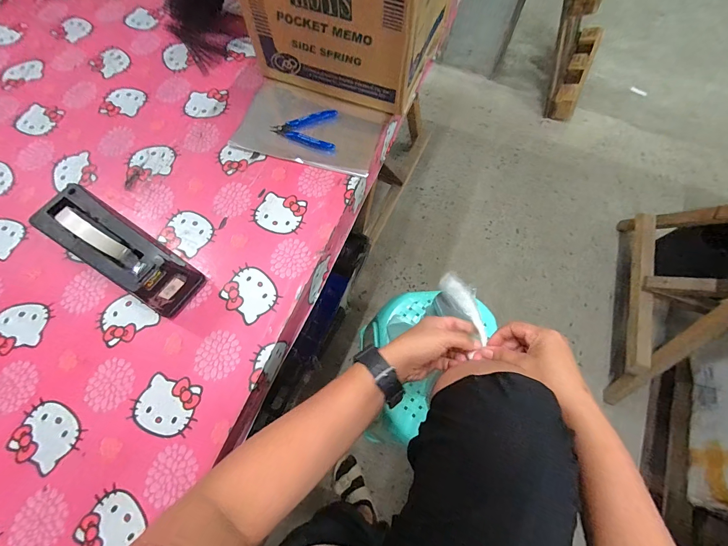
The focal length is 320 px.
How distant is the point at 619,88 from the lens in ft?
5.94

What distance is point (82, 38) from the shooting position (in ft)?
2.28

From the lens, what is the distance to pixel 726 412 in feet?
2.98

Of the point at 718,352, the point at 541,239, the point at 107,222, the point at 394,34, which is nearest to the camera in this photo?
the point at 107,222

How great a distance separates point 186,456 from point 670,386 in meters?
1.46

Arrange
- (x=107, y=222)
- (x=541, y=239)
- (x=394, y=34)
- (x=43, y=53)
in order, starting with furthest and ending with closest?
(x=541, y=239) → (x=43, y=53) → (x=394, y=34) → (x=107, y=222)

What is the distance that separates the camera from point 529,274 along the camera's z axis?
137.6cm

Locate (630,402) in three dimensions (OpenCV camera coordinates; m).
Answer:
(0.971, 0.472, 1.164)

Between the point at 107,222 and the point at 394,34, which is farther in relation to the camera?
the point at 394,34

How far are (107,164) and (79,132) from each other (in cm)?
9.8

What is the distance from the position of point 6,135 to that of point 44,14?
1.106 feet

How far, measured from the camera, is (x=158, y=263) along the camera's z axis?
400mm

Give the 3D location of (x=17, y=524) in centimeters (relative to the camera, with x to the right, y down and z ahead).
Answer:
(-41.0, 29.7, 37.8)

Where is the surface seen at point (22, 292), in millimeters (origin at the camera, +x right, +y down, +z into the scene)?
(-512, 29, 479)

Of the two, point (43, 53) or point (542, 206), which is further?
point (542, 206)

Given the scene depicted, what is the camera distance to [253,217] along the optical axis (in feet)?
1.74

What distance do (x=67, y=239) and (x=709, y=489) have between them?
61.21 inches

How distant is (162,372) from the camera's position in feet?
1.44

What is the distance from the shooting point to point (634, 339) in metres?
1.07

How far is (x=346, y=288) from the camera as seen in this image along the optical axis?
3.466 feet

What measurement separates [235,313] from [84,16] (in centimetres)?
80.6

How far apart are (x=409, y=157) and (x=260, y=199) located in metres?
0.97

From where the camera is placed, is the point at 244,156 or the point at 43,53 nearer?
the point at 244,156
